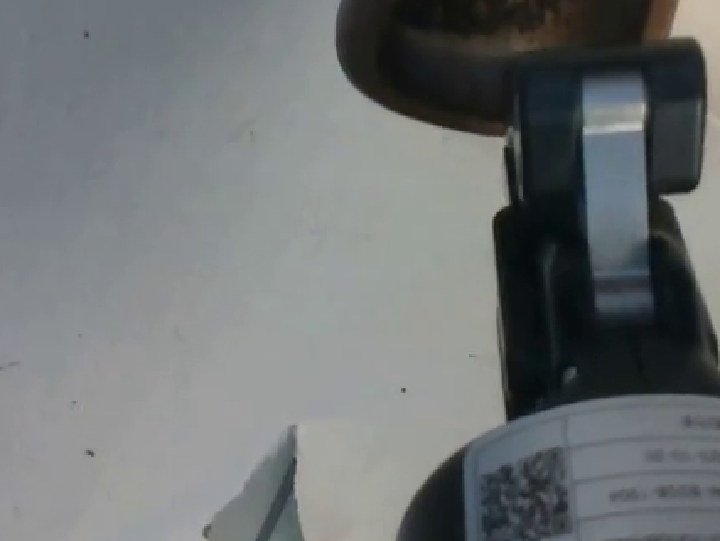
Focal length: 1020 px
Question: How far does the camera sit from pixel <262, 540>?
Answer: 66.1 cm

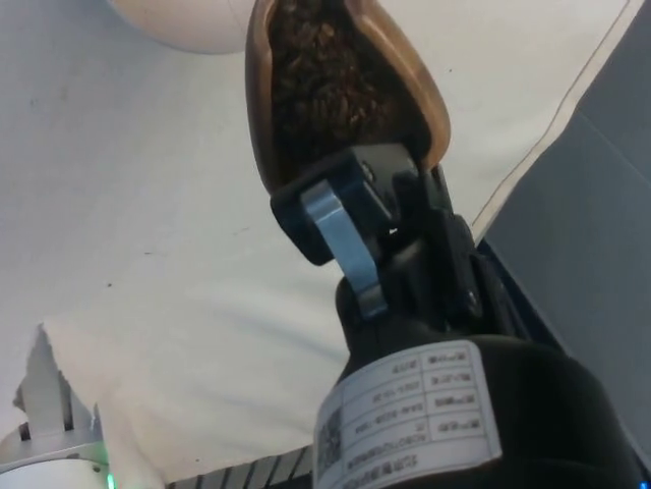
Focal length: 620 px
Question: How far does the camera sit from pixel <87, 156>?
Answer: 39.4 cm

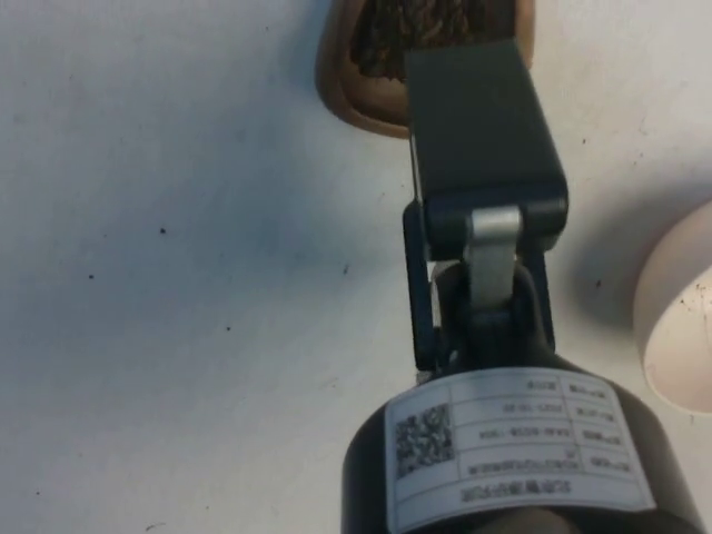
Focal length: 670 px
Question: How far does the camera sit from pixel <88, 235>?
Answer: 29.9 cm

